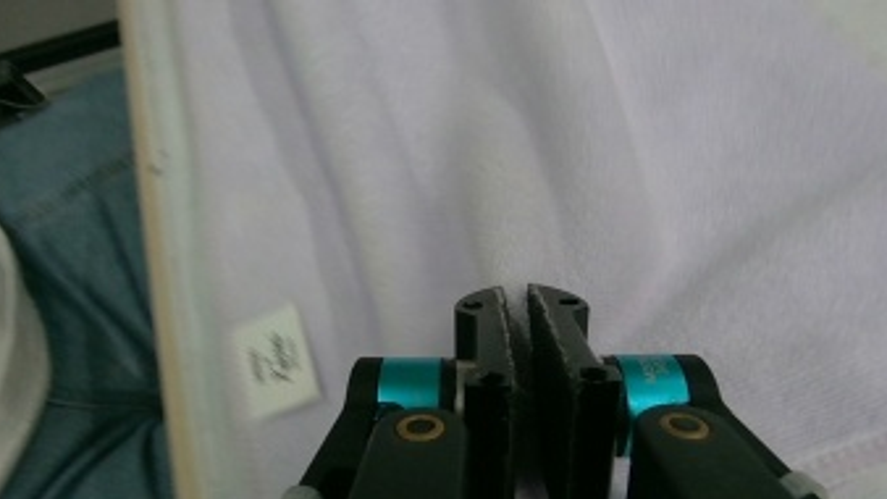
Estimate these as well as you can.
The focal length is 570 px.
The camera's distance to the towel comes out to 0.168 meters.
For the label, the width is 0.020 meters.
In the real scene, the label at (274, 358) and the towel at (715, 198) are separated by 0.136 meters, point to point.
